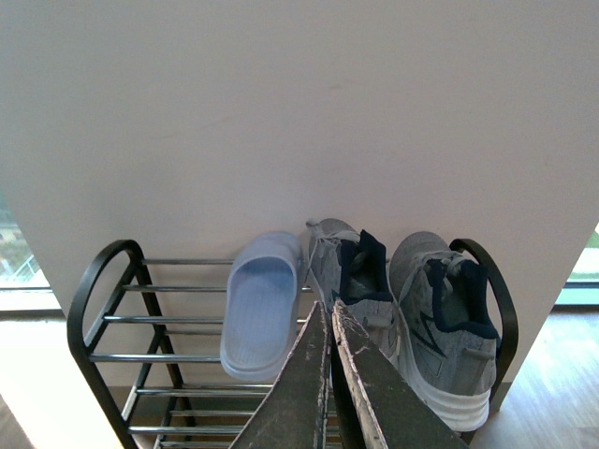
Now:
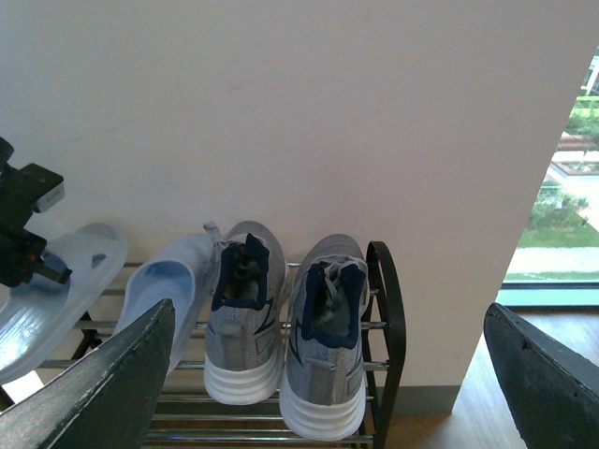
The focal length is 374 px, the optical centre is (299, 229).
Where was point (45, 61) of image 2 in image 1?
[37, 68]
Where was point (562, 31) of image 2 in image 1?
[573, 36]
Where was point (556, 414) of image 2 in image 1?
on the gripper
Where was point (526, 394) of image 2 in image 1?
on the gripper
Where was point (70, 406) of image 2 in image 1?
on the gripper
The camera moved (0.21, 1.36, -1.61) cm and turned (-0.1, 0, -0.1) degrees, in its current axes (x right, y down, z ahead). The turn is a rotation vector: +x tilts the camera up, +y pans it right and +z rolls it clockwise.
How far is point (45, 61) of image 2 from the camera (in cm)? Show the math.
In image 1: (37, 68)
Lens distortion: small
With the camera's turn undone = (37, 68) rotated by (0.1, 0, 0.1) degrees = (37, 67)
Disparity in x = 37 - 45 = -8 px, too small to triangulate
Depth ~ 45.0 cm
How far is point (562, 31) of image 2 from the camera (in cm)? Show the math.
In image 1: (573, 36)
Lens distortion: small
With the camera's turn undone = (573, 36) rotated by (0.1, 0, 0.1) degrees = (574, 36)
Disparity in x = 574 - 562 = 12 px
Pixels from centre = 574 - 299 = 275 px
Depth = (focal length * move right - pixels from centre * move ahead) / disparity = (374 * 0.21 - 275 * (-1.61)) / 12 = (78.54 - (-442.75)) / 12 = 521.29 / 12 = 43.4 cm
